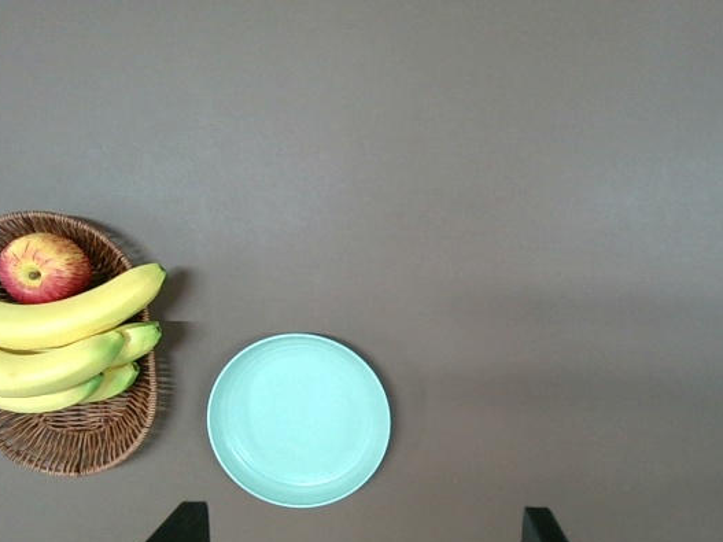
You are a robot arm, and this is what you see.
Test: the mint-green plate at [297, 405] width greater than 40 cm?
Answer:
no
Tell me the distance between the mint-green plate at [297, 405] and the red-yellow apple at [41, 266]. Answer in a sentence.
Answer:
The distance is about 28.1 cm.
